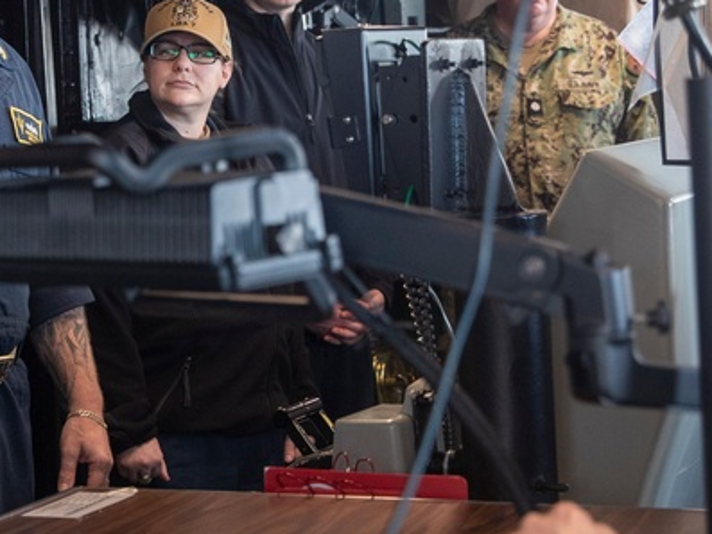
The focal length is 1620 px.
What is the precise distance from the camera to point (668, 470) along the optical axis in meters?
2.20

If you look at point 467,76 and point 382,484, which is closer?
point 382,484

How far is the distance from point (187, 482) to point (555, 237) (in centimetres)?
185

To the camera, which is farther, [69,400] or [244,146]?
[69,400]

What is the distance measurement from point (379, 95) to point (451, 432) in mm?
1368

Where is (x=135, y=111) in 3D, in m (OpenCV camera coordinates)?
(-0.53, -0.37, 3.91)

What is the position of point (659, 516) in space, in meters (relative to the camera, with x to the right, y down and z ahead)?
(0.40, 0.33, 2.15)

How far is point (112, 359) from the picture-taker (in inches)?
143

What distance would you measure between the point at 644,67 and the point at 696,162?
11.8 ft

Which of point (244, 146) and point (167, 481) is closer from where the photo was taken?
point (244, 146)

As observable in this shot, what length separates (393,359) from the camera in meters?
3.62

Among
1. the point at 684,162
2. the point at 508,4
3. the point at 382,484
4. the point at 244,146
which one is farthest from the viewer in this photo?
the point at 508,4

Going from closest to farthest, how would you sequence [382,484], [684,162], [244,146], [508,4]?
[244,146] < [684,162] < [382,484] < [508,4]

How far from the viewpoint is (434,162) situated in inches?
145

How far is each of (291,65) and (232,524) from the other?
2.43 m

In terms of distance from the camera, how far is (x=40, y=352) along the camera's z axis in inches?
135

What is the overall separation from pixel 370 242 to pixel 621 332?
0.23m

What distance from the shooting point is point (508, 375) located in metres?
2.21

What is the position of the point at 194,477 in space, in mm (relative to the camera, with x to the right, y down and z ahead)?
(-365, 477, 3756)

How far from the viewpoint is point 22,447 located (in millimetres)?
3352

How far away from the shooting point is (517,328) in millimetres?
2198

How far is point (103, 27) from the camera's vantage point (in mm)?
5626

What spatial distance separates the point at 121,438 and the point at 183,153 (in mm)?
2465
